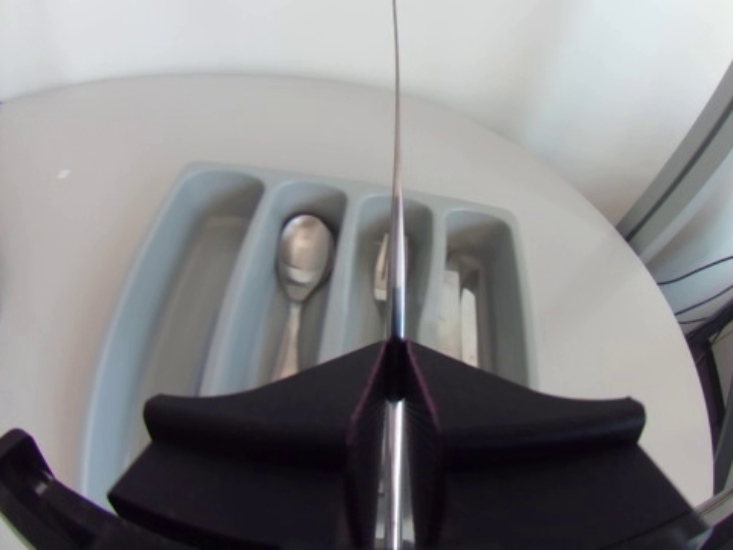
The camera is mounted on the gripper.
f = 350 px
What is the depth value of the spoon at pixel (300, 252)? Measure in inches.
About 10.4 inches.
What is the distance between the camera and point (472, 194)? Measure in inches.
About 14.3 inches from the camera.
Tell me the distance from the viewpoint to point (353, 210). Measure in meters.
0.251 meters.
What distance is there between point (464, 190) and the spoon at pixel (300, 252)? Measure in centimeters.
It's about 20.4 centimeters.
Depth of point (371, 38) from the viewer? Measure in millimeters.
It's about 422 millimeters away.
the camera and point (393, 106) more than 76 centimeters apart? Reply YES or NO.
NO
